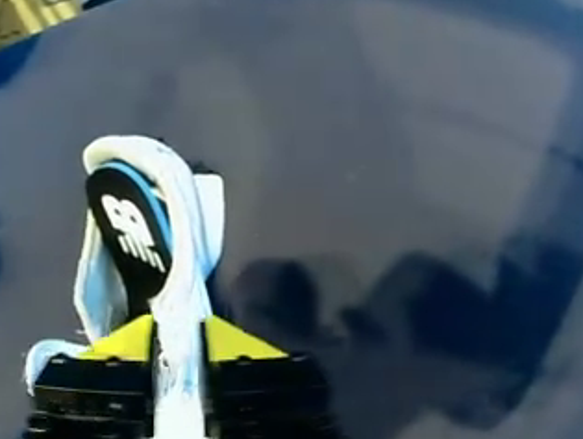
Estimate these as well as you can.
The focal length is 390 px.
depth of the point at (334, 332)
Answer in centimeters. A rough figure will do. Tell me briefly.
Seen from the camera, the point at (334, 332) lies at a depth of 31 centimeters.
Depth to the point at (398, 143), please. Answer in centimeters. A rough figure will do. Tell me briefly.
The camera sees the point at (398, 143) at a depth of 34 centimeters.
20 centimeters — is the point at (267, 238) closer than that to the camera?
no
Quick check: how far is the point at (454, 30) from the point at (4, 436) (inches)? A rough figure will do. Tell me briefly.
Measured in 3D, the distance from the point at (454, 30) to the point at (4, 436) is 25 inches.
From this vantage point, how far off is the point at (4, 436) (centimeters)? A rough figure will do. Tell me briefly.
Seen from the camera, the point at (4, 436) lies at a depth of 29 centimeters.
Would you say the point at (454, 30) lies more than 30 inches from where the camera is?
no
